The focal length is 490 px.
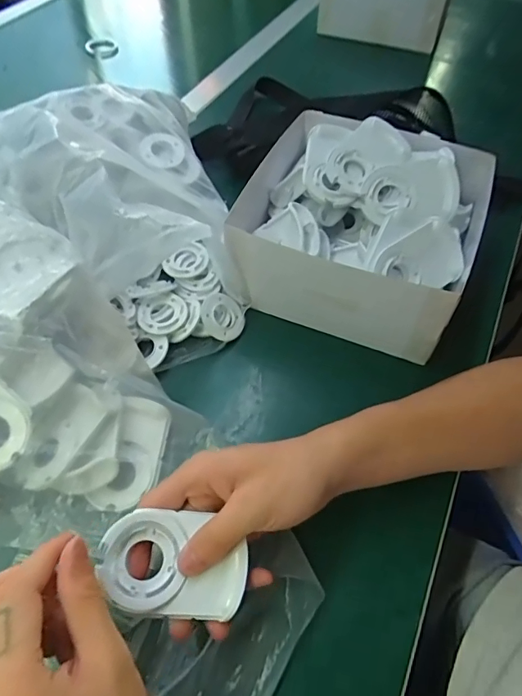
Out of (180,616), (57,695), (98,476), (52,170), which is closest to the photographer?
(57,695)

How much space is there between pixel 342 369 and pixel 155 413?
0.178 m

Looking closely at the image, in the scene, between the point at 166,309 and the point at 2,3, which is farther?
the point at 2,3

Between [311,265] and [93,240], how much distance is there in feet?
0.567

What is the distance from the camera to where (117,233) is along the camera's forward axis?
376mm

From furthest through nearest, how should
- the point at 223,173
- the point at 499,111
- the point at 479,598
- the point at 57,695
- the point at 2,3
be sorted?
the point at 2,3
the point at 499,111
the point at 223,173
the point at 479,598
the point at 57,695

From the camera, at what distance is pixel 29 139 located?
42.2 centimetres

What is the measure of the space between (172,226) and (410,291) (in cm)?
18.9

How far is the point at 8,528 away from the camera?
0.325 meters

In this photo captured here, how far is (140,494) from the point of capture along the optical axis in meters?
0.352

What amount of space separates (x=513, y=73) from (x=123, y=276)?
0.824 meters

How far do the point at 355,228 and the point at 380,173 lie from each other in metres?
0.068

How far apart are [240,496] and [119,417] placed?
133mm

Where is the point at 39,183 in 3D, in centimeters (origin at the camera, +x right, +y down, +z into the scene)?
(-18.6, -13.8, 41.0)

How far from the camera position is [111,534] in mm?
280

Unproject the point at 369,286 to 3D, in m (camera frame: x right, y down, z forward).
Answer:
(0.084, -0.048, 0.381)

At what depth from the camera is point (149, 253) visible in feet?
1.243

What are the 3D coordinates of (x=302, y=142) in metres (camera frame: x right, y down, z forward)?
(0.044, -0.216, 0.517)

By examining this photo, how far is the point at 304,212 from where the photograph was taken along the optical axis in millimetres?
432

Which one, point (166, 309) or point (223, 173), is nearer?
point (166, 309)

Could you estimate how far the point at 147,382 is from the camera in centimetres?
39.0

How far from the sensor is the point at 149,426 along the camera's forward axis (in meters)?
0.384

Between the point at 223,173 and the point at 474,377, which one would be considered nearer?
the point at 474,377
